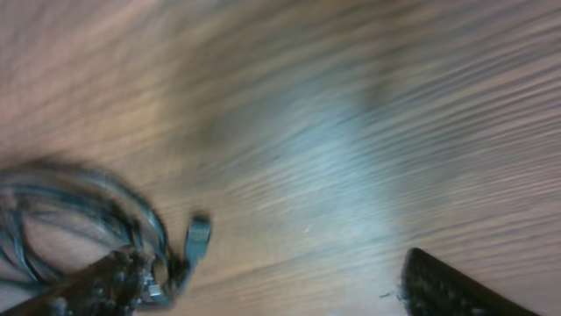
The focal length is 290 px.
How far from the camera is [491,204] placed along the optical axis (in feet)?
0.48

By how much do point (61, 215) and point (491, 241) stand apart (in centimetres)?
26.8

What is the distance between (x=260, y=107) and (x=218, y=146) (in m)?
0.03

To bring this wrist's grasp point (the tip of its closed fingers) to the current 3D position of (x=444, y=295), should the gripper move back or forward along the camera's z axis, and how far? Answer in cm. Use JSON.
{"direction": "back", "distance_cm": 2.2}

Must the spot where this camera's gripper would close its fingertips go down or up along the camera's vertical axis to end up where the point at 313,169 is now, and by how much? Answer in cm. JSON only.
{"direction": "up", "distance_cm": 2.8}

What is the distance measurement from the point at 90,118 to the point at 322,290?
191mm

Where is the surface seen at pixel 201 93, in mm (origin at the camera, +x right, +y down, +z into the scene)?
(-33, -27, 121)

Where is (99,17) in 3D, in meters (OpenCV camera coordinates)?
(-0.067, -0.052, 0.105)

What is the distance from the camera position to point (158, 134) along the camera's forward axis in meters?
0.14

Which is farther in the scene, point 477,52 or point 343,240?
point 343,240

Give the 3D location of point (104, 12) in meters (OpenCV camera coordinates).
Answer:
(-0.064, -0.053, 0.104)

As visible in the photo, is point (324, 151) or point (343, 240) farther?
point (343, 240)

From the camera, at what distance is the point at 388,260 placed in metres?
0.18

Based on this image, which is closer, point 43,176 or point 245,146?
point 245,146

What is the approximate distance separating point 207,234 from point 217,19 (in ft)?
0.42

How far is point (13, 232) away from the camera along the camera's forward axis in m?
0.20

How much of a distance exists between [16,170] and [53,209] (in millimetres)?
33

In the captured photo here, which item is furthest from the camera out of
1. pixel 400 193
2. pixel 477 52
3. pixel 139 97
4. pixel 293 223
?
pixel 293 223

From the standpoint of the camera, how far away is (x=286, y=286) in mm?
218

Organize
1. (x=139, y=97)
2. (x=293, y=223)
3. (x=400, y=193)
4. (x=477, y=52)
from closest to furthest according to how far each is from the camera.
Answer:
(x=477, y=52), (x=139, y=97), (x=400, y=193), (x=293, y=223)

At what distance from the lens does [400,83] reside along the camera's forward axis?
111 millimetres

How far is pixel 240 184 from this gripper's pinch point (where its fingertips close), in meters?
0.07

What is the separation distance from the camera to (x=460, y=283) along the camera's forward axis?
6.8 cm

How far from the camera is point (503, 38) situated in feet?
0.32

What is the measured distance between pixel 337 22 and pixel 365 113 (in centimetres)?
3.9

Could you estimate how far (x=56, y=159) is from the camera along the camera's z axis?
153 millimetres

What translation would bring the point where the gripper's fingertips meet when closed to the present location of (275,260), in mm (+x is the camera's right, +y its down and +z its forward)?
(-1, 36, 101)
